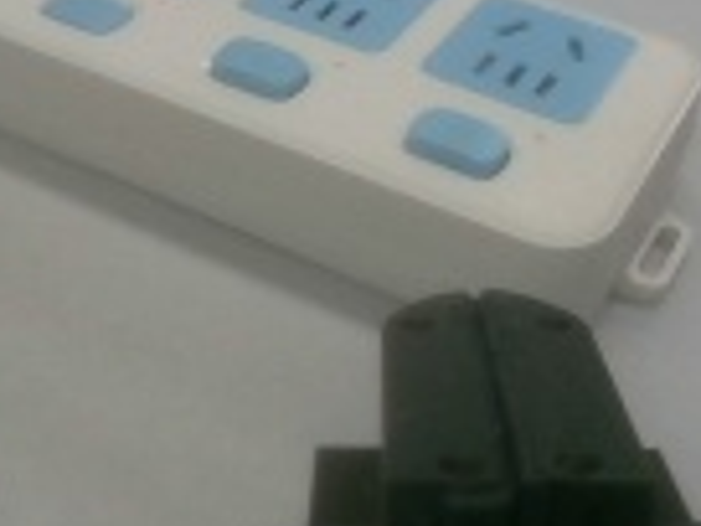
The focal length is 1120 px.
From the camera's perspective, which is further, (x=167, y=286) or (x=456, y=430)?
(x=167, y=286)

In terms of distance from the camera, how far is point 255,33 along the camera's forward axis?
0.228m

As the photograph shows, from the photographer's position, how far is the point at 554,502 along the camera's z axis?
0.262 feet

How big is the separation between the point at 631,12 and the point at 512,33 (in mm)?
77

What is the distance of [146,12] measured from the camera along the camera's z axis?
0.232 m

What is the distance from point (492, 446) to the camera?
8.7 centimetres

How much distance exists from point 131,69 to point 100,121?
0.58 inches

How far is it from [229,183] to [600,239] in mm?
73

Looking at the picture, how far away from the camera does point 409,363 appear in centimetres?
10.6

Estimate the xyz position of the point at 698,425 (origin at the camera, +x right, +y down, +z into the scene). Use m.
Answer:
(0.063, 0.029, 0.199)

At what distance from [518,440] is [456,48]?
0.151 metres

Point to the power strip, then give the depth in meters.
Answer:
(286, 69), 0.215 meters

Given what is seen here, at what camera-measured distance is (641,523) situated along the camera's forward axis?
0.263 feet

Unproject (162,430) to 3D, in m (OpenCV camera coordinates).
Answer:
(-0.032, 0.029, 0.194)

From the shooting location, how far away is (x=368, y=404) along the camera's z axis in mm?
200

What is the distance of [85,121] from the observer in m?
0.229
